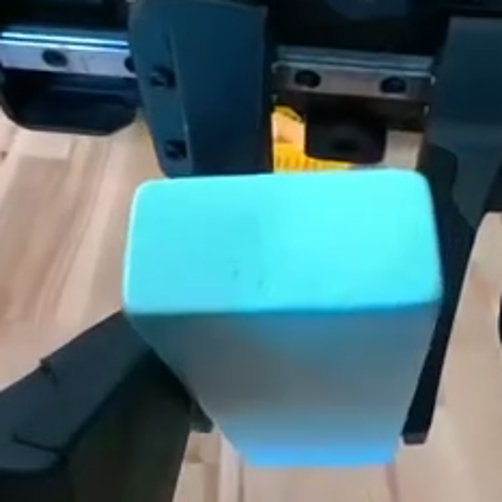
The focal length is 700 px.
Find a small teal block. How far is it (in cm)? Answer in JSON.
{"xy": [281, 261], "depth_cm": 7.2}
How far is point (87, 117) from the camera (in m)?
0.18
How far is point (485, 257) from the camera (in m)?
0.53
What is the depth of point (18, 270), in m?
0.45
